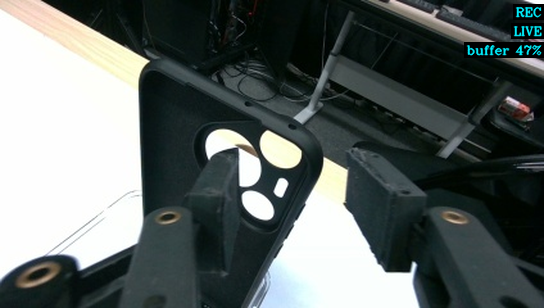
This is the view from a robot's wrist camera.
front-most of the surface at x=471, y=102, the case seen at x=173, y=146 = The case seen at x=173, y=146.
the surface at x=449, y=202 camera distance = 28in.
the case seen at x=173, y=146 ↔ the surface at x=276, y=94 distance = 66in.
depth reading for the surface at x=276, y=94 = 70in.
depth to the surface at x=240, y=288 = 6in.
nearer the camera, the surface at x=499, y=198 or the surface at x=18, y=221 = The surface at x=18, y=221.
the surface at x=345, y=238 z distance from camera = 11in.
